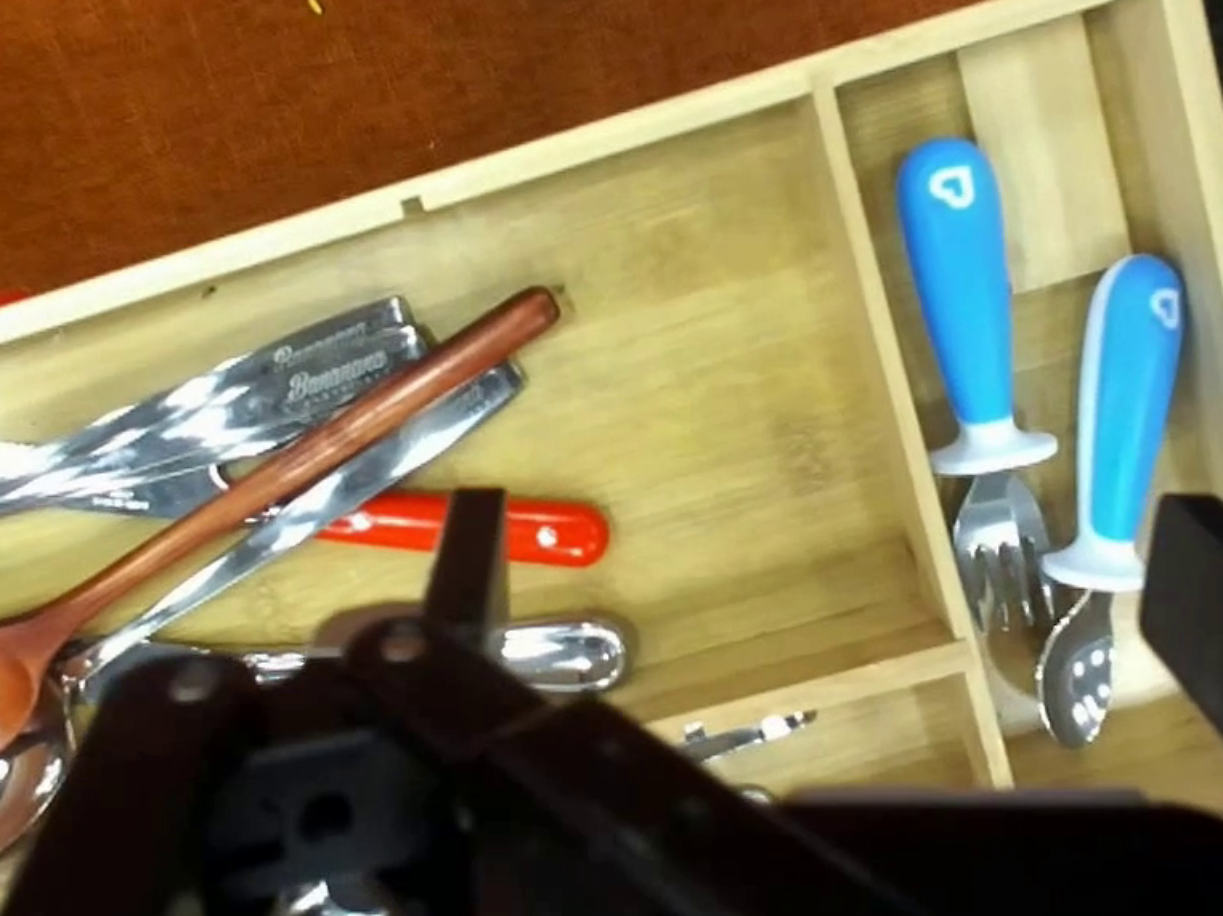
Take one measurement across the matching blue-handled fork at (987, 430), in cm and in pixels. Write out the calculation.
Physical span ≈ 14.3 cm
Edges: (922, 145), (1039, 657)
Span in the image = √((1039 − 922)² + (657 − 145)²) = 525 px
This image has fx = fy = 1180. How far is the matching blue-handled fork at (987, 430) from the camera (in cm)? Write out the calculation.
Depth = focal length × physical span ÷ span in the image = 1180 × 14.3 ÷ 525 = 32.1 cm
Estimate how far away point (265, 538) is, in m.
0.33
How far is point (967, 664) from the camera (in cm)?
30.6
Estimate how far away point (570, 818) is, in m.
0.09
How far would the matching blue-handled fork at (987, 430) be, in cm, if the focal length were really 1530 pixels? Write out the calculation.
Depth = focal length × physical span ÷ span in the image = 1530 × 14.3 ÷ 525 = 41.7 cm
